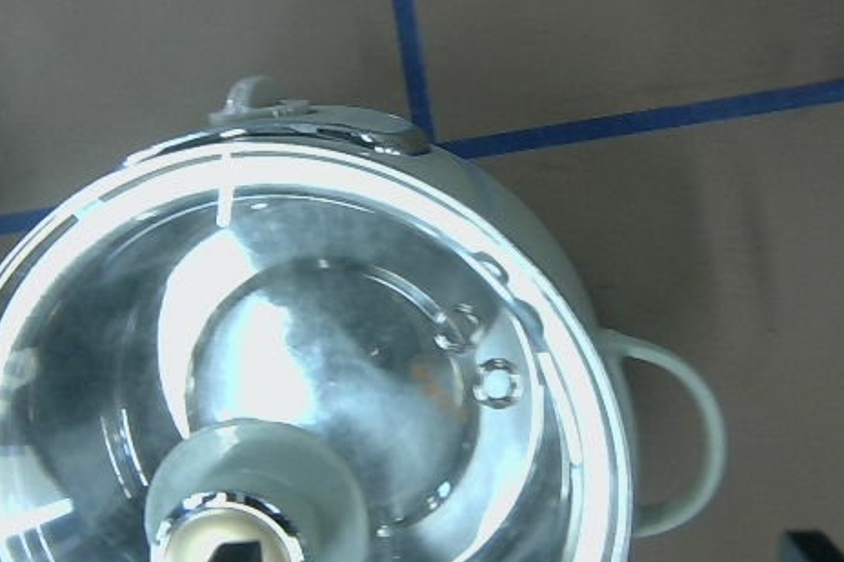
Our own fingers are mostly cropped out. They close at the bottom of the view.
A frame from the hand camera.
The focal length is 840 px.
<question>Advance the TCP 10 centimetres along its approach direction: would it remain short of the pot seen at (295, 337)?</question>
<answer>yes</answer>
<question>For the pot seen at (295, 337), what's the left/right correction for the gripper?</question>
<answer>left: 0.076 metres</answer>
